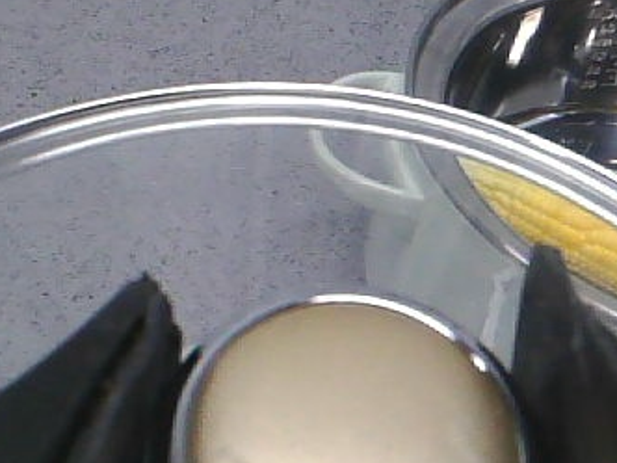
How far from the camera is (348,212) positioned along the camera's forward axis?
1.583ft

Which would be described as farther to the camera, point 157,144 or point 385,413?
point 157,144

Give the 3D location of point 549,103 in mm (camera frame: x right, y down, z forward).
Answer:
(119, -63, 440)

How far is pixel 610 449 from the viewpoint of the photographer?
0.298ft

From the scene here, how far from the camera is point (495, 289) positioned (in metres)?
0.338

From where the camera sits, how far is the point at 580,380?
0.323 feet

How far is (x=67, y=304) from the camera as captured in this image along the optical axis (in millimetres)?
436

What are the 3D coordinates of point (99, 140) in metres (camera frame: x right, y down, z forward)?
(-0.044, -0.019, 0.196)

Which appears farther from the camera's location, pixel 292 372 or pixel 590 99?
pixel 590 99

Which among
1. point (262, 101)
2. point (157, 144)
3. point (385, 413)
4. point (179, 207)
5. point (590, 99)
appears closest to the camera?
point (385, 413)

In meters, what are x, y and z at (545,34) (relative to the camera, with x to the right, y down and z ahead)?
(0.112, -0.092, 0.418)

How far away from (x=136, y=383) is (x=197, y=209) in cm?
38.1

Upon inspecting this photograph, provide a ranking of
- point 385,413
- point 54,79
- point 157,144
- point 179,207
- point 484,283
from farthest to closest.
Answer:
point 54,79, point 157,144, point 179,207, point 484,283, point 385,413

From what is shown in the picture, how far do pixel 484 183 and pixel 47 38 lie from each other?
367mm

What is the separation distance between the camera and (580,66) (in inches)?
17.16

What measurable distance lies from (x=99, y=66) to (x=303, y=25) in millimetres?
135

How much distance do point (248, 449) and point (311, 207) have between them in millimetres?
387

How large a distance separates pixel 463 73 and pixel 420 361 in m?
0.288

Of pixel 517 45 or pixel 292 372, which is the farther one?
pixel 517 45

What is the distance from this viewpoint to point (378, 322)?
109 mm

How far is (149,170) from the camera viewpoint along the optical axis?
1.632 feet

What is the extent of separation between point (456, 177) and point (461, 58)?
0.292ft

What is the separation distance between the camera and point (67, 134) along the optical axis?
192 millimetres
